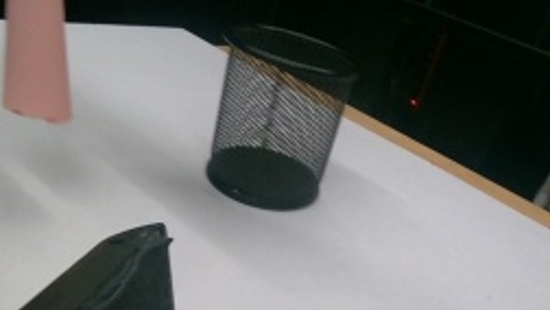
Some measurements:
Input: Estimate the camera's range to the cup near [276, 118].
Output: 28.6 cm
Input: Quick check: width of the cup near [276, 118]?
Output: 7.7 cm
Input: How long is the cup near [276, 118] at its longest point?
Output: 12.7 cm
